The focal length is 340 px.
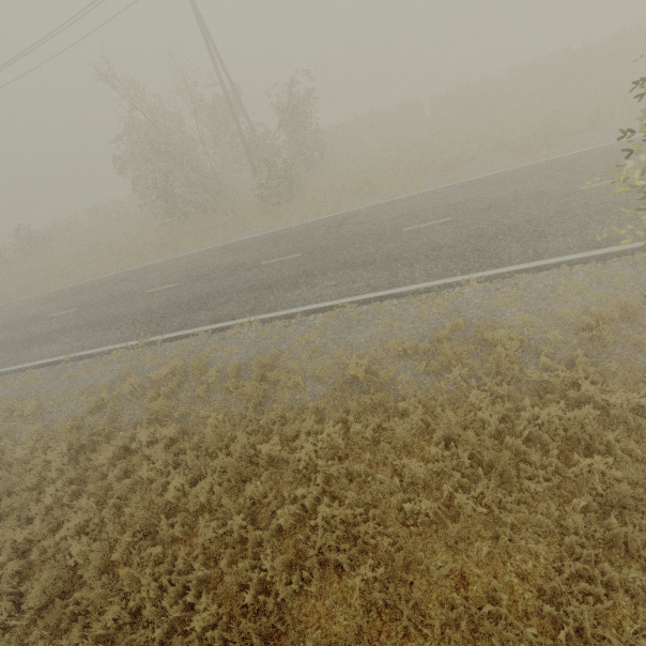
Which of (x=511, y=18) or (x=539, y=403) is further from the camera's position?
(x=511, y=18)

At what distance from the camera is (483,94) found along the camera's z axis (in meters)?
23.8

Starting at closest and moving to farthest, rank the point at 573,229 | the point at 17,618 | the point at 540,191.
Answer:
the point at 17,618 → the point at 573,229 → the point at 540,191

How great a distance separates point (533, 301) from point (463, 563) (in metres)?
6.25

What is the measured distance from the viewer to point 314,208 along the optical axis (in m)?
18.4

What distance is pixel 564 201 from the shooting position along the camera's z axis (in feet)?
36.8

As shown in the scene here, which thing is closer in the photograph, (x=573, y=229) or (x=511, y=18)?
(x=573, y=229)

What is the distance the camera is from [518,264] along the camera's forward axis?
31.7 ft

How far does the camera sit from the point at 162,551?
675cm

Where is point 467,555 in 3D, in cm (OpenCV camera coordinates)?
(222, 356, 535)

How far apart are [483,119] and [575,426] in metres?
21.5

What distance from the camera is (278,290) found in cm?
1232

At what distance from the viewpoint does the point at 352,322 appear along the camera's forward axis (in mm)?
10102

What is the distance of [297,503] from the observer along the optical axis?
671 centimetres

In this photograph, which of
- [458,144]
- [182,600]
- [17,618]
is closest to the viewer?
[182,600]

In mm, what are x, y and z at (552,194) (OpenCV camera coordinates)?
(7834, -4416, 11763)

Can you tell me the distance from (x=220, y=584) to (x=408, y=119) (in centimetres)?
2869

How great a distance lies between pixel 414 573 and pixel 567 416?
3.67m

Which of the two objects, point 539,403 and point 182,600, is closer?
point 182,600

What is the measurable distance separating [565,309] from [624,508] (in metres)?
4.22

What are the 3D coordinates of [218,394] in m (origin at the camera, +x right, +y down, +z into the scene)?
(-2.89, 1.96, 9.44)

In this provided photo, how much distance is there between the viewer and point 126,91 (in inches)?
678
